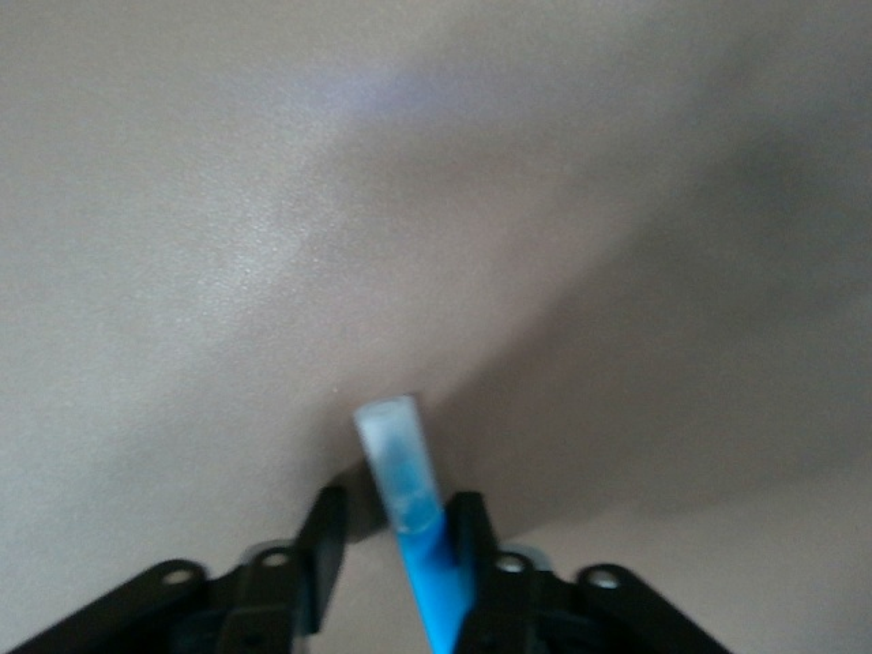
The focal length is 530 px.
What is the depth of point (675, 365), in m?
0.14
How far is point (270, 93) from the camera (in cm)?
12.9
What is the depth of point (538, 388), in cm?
14.5
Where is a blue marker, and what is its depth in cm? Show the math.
Location: (388, 425)
Edge pixels: (395, 533), (444, 516)
Size in pixels = √((444 - 395)² + (533 - 516)²) = 52 px
Physical size ≈ 1.4 cm
Distance = focal length · physical size / size in pixels = 530 · 1.4 / 52 = 14.3 cm
